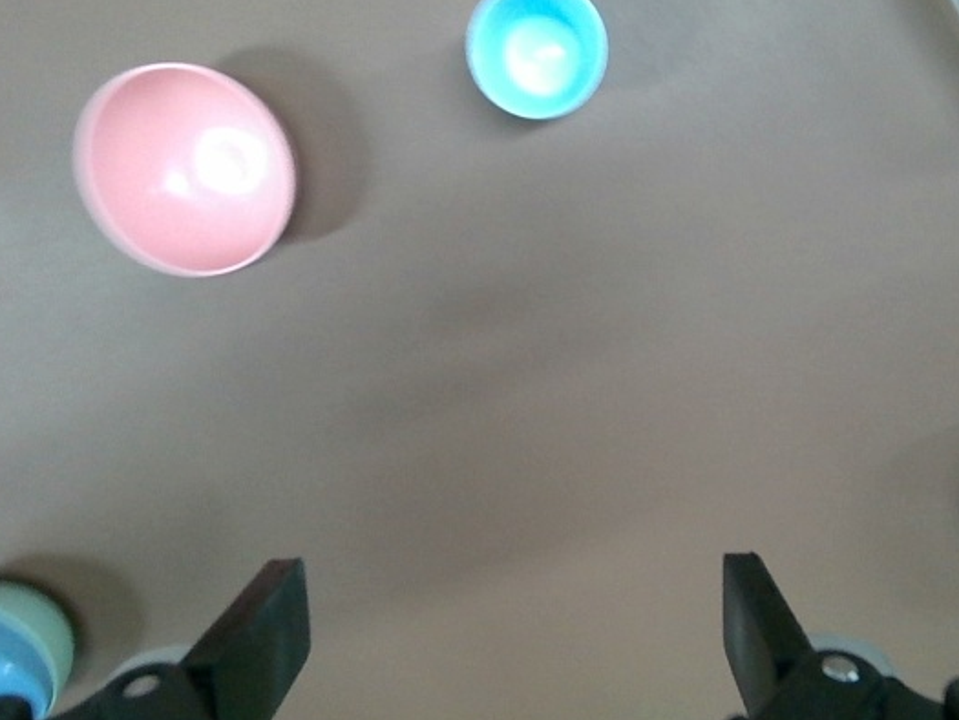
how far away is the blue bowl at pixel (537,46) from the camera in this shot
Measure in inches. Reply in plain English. Along the camera's viewing axis, the blue bowl at pixel (537,46) is 18.4 in out.
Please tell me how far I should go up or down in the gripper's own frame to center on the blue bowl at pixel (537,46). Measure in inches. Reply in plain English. The gripper's vertical error to the blue bowl at pixel (537,46), expressed in its own frame, is 7.7 in up.
